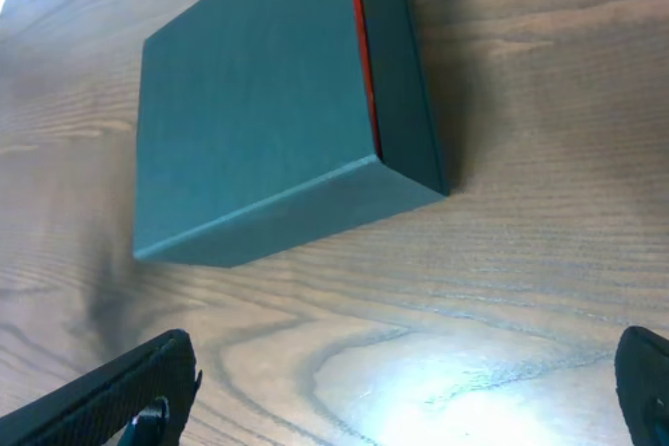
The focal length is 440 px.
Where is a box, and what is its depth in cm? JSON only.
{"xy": [288, 145], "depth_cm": 23.2}
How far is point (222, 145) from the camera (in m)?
0.26
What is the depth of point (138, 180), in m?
0.30
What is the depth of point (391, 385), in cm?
27.1
